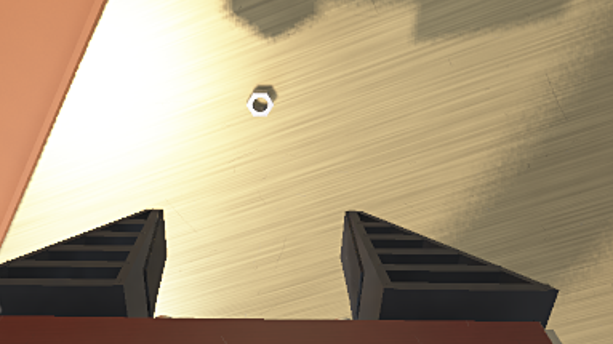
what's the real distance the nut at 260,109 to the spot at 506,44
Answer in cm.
About 10.0 centimetres.
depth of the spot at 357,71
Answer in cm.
22.5 centimetres.
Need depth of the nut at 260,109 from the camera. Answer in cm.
Roughly 22.7 centimetres from the viewpoint.
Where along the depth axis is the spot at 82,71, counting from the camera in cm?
Around 21.5 centimetres.
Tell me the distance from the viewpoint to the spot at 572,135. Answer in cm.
The depth is 24.8 centimetres.
